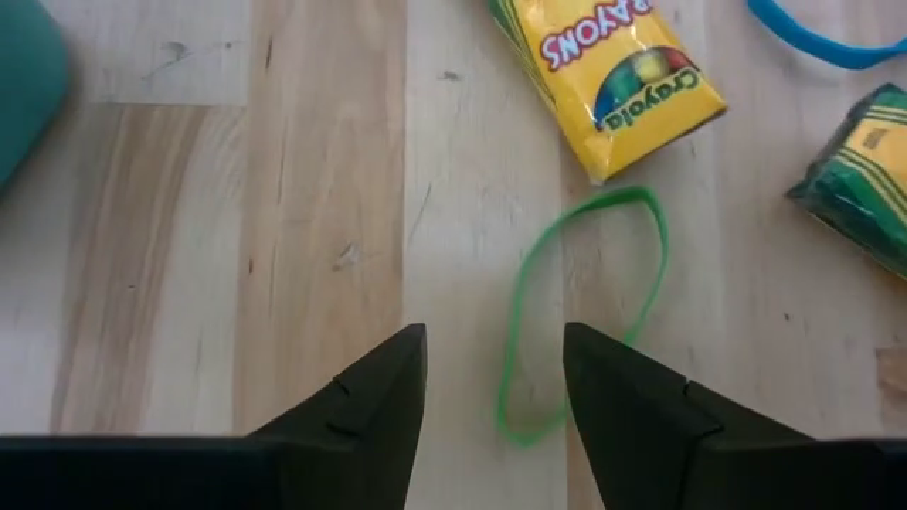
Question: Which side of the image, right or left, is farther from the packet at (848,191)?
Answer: left

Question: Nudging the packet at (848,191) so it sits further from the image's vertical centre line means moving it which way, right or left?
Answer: right

